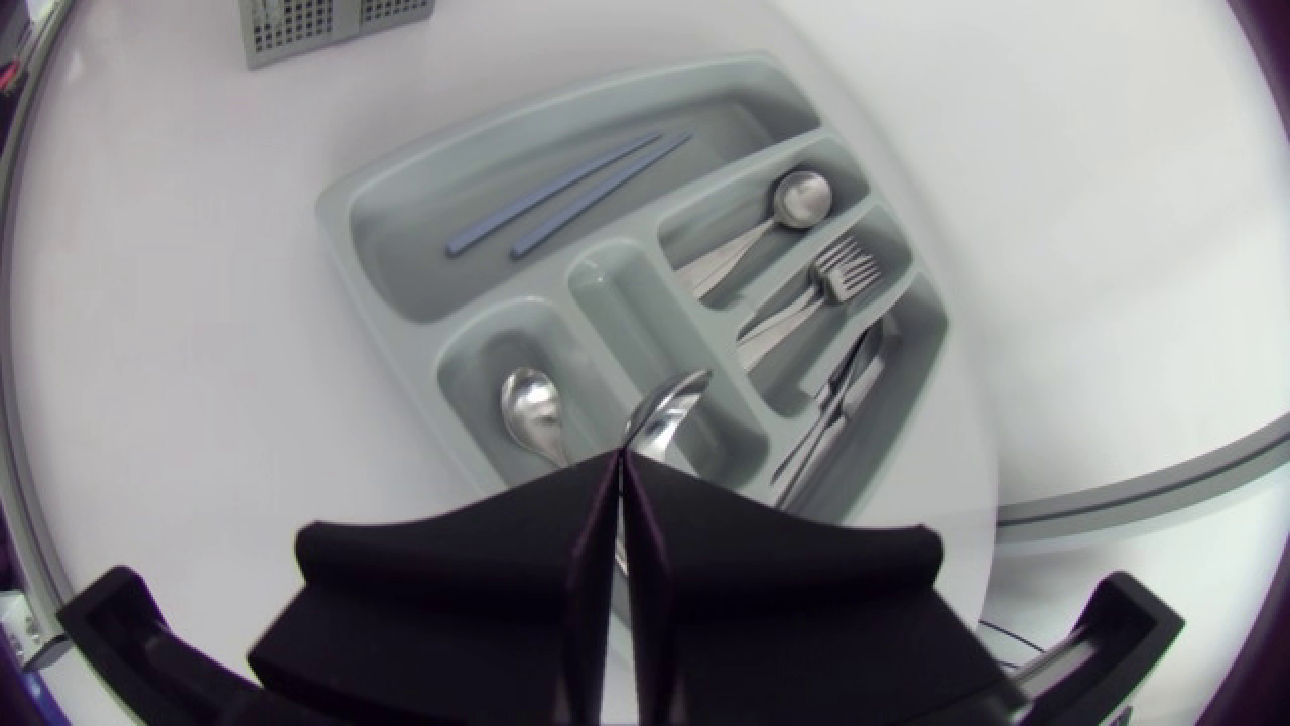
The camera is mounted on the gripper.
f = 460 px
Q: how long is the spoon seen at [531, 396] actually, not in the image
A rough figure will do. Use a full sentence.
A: The actual length of the spoon seen at [531, 396] is close to 4 cm.
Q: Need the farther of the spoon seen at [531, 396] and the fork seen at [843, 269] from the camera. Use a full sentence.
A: Of the two, the spoon seen at [531, 396] and the fork seen at [843, 269], the farther is the fork.
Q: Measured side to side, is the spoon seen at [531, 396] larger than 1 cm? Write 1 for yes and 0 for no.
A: 1
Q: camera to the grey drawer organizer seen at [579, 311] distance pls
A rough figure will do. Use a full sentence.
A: The picture puts the grey drawer organizer seen at [579, 311] at a depth of 19 cm.
